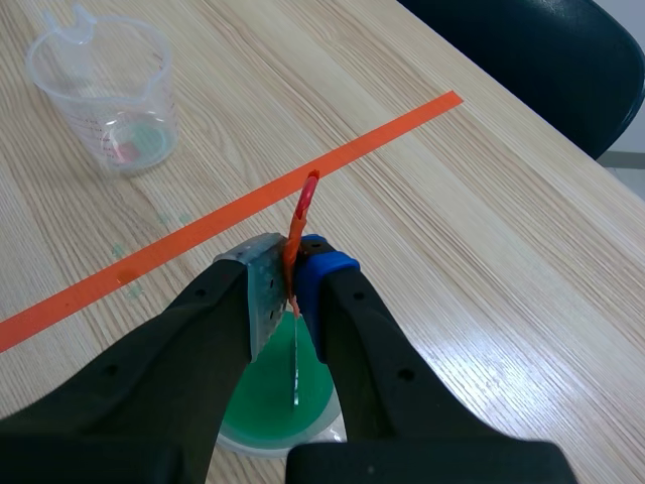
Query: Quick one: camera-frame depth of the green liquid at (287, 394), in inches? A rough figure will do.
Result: Close to 10 inches.
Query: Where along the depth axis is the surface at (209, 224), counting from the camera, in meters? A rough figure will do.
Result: It's roughly 0.32 meters from the lens.
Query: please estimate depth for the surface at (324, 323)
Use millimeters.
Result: I'd say 109 millimeters.
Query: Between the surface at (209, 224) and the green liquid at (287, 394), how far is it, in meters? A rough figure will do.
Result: About 0.15 meters.
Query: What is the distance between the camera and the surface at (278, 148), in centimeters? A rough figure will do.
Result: I'd estimate 36 centimeters.
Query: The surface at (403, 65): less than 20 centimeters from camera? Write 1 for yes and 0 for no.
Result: 0
